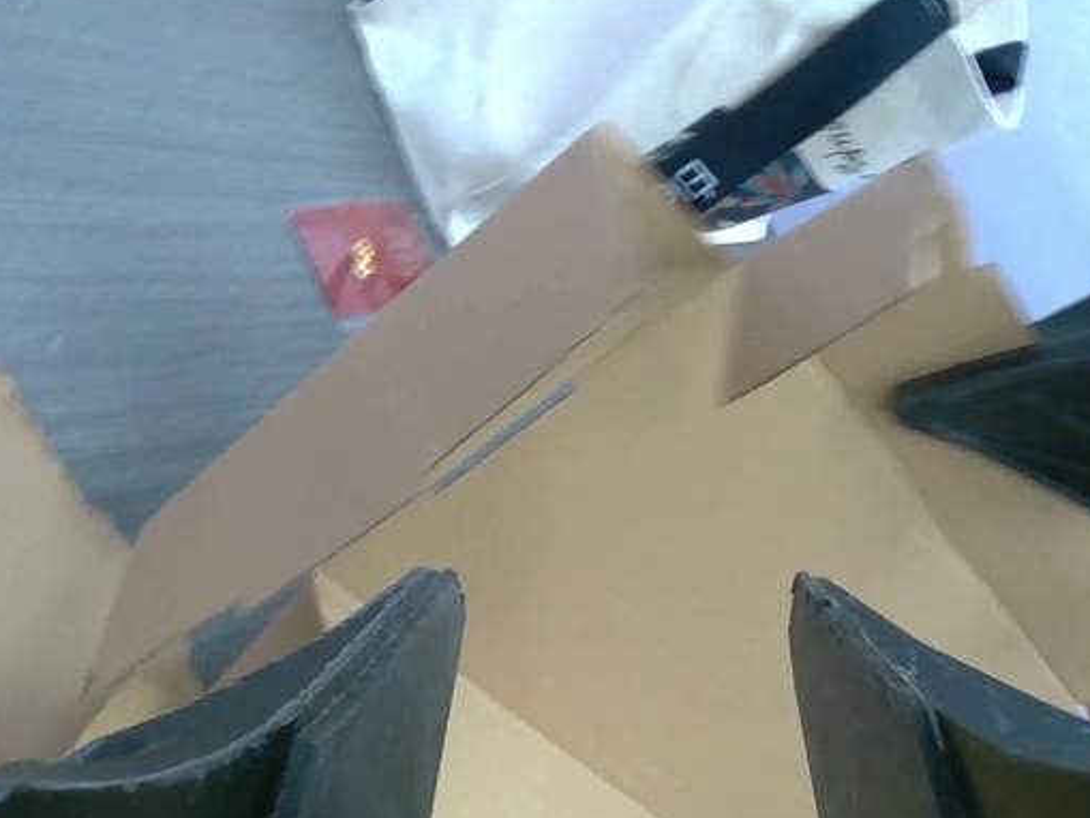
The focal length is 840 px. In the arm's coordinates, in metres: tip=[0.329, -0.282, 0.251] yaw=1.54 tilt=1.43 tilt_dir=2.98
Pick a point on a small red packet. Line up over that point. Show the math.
Small red packet: at (367, 247)
Where the gripper would land: (184, 770)
Error right in the image ≈ 0.021 m
Error up in the image ≈ 0.258 m
Image right, in the arm's axes = (cos(yaw), sin(yaw)) = (cos(1.54), sin(1.54)) = (0.031, 1.000)
Image up, in the arm's axes = (-sin(yaw), cos(yaw)) = (-1.000, 0.031)
Move = error right × image right + error up × image up = 0.021 × (0.031, 1.000) + 0.258 × (-1.000, 0.031) = (-0.257, 0.029) m
Target = tip + move = (0.329, -0.282) + (-0.257, 0.029) = (0.072, -0.253) m
Distance to move = √((-0.257)² + 0.029²) = 0.259 m
Lined up to begin with (within 0.02 m)? 0.259 ≥ 0.02, so no
